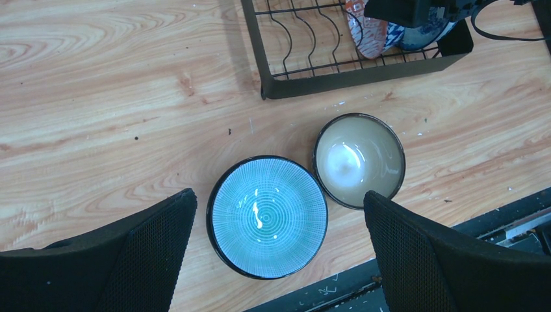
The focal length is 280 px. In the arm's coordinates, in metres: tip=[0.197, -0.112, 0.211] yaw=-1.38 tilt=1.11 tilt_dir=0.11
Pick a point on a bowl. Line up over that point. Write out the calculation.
Bowl: pixel (266, 207)
Spot straight below the gripper: (256, 208)
Error right in the image ≈ 0.010 m
Error up in the image ≈ 0.001 m
Image right, in the arm's axes = (cos(yaw), sin(yaw)) = (cos(-1.38), sin(-1.38)) = (0.190, -0.982)
Image up, in the arm's axes = (-sin(yaw), cos(yaw)) = (0.982, 0.190)
Move = error right · image right + error up · image up = 0.010 · (0.190, -0.982) + 0.001 · (0.982, 0.190) = (0.003, -0.010) m
Target = tip + move = (0.197, -0.112) + (0.003, -0.010) = (0.200, -0.122) m
Length of the move = √(0.003² + (-0.010)²) = 0.010 m
Lined up before the move (within 0.02 m)? 0.010 < 0.02, so yes
